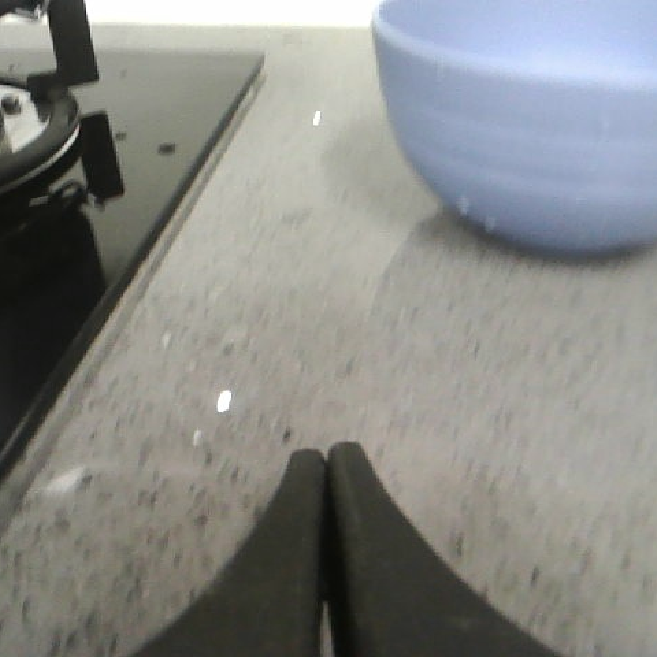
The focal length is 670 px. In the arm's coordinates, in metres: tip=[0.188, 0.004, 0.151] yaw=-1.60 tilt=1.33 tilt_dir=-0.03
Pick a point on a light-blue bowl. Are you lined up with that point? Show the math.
Light-blue bowl: pixel (581, 126)
Where the gripper would land if lowered vertically: (338, 610)
Offset right in the picture ≈ 0.069 m
Offset up in the picture ≈ 0.096 m
Picture right, in the arm's axes = (cos(yaw), sin(yaw)) = (cos(-1.60), sin(-1.60)) = (-0.029, -1.000)
Picture up, in the arm's axes = (-sin(yaw), cos(yaw)) = (1.000, -0.029)
Move = offset right · picture right + offset up · picture up = 0.069 · (-0.029, -1.000) + 0.096 · (1.000, -0.029) = (0.094, -0.072) m
Target = tip + move = (0.188, 0.004) + (0.094, -0.072) = (0.282, -0.068) m
Distance to move = √(0.094² + (-0.072)²) = 0.118 m
Lined up (within 0.02 m)? 0.118 ≥ 0.02, so no
